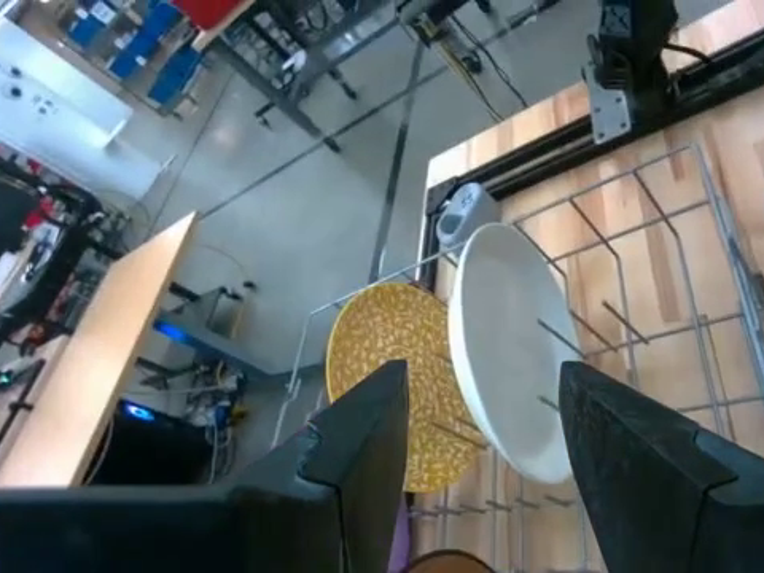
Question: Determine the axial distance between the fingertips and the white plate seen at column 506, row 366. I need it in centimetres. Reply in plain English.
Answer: Ignoring sideways offset, the white plate seen at column 506, row 366 is ahead of the fingertips along the tool axis by 28.9 cm.

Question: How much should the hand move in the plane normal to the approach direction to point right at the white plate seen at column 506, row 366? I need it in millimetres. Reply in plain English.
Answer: The in-plane displacement from the gripper axis to the white plate seen at column 506, row 366 amounts to 46 mm to the right and 151 mm down.

